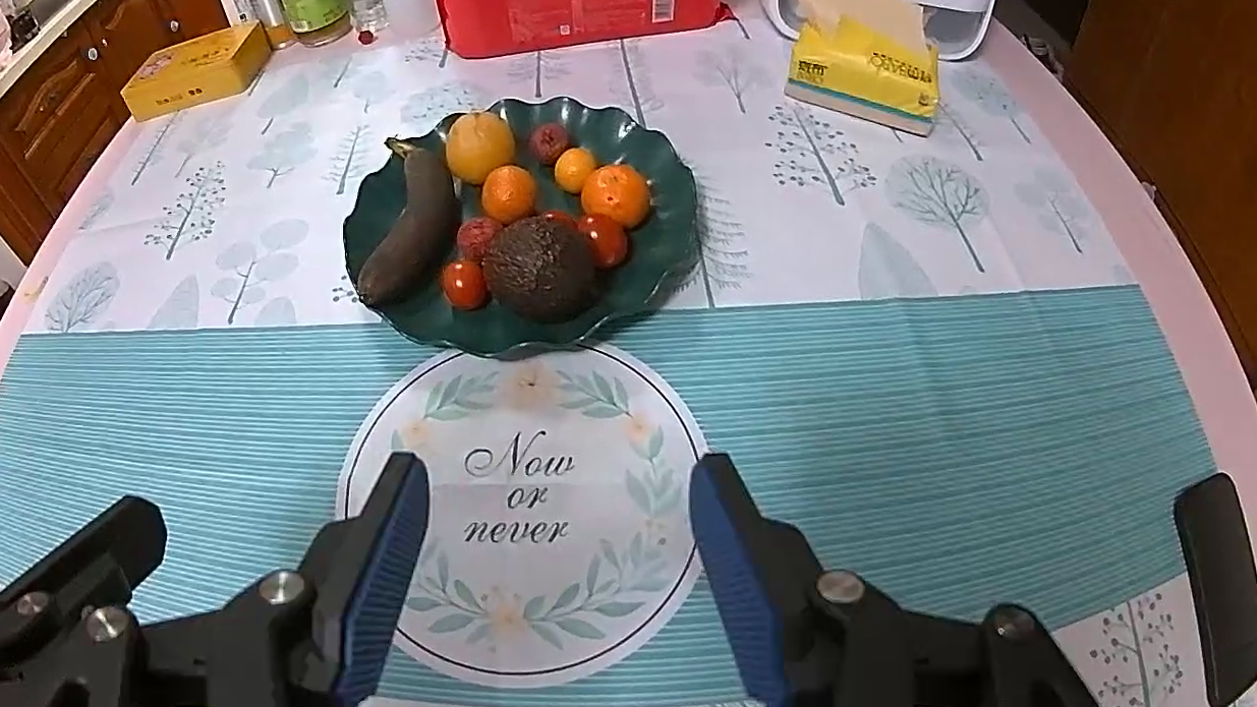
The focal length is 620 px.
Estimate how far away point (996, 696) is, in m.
0.051
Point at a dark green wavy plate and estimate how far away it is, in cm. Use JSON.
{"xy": [663, 255], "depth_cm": 38.2}
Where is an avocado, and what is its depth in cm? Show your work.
Pixel: (541, 267)
Edge pixels: (491, 292), (593, 249)
Size in pixels = √((593 - 491)² + (292 - 249)²) = 111 px
Real size ≈ 6.3 cm
Depth = focal length × real size / size in pixels = 620 × 6.3 / 111 = 35.2 cm
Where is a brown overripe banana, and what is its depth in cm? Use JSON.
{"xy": [412, 231], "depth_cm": 39.6}
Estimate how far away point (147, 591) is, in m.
0.288
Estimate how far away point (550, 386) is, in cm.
35.7
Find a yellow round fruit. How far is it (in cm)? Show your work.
Pixel: (478, 145)
Edge pixels: (447, 162), (510, 130)
Size in pixels = √((510 - 447)² + (162 - 130)²) = 71 px
Real size ≈ 5.1 cm
Depth = focal length × real size / size in pixels = 620 × 5.1 / 71 = 44.5 cm
